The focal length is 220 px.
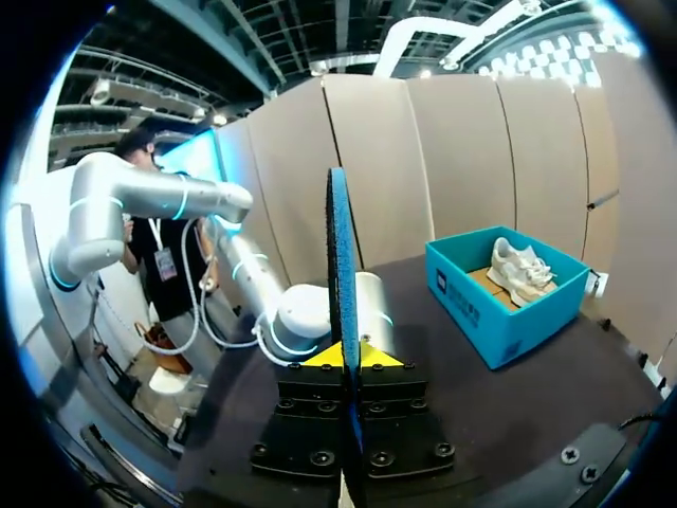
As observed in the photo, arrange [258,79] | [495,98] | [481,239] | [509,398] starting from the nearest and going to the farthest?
[509,398] → [481,239] → [495,98] → [258,79]

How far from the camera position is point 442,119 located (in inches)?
57.57

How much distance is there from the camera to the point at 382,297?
0.411 m

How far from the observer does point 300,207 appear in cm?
166.9

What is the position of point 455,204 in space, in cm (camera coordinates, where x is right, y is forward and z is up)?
(88.7, 174.0, 48.1)

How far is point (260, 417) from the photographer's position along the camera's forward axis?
334 millimetres

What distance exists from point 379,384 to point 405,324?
0.484m

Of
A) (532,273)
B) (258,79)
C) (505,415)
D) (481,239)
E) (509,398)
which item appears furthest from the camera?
(258,79)

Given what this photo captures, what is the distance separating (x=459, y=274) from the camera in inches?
16.99

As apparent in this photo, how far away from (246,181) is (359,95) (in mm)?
1152

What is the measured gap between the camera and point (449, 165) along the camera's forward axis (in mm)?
1619

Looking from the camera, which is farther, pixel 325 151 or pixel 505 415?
pixel 325 151

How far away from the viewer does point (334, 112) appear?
49.87 inches

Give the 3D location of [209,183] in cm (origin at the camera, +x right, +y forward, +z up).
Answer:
(-34.4, 43.4, 18.5)

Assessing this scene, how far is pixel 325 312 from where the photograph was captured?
0.365 meters

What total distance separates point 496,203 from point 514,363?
1.707 metres

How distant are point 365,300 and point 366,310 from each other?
2.3cm

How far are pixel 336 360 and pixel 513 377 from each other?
404 mm

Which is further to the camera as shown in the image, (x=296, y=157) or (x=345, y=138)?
(x=296, y=157)

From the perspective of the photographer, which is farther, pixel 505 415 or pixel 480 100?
pixel 480 100

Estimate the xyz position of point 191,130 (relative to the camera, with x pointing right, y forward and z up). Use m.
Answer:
(-4.281, 4.014, 3.458)

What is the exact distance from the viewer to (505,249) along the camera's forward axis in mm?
541

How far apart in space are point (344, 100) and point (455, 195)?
117.8cm
